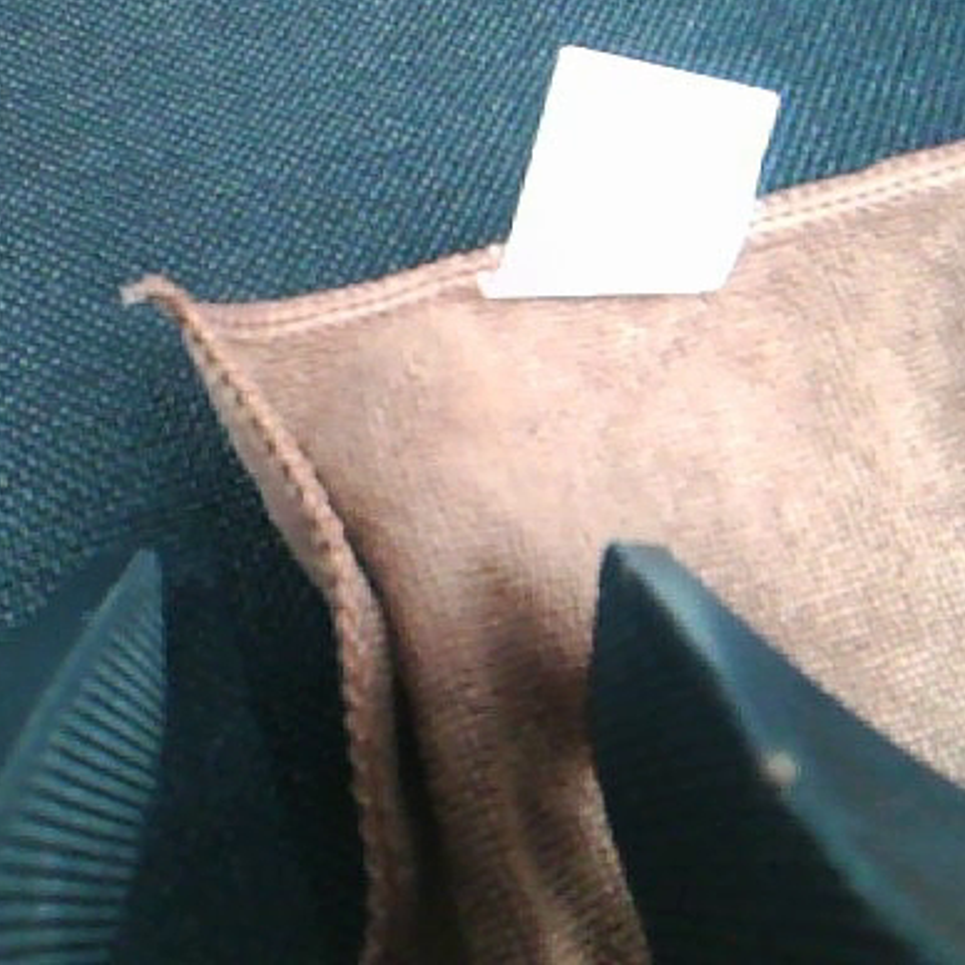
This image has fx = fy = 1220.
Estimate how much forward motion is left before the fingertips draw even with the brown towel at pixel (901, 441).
3.0 centimetres
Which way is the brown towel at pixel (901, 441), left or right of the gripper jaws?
right
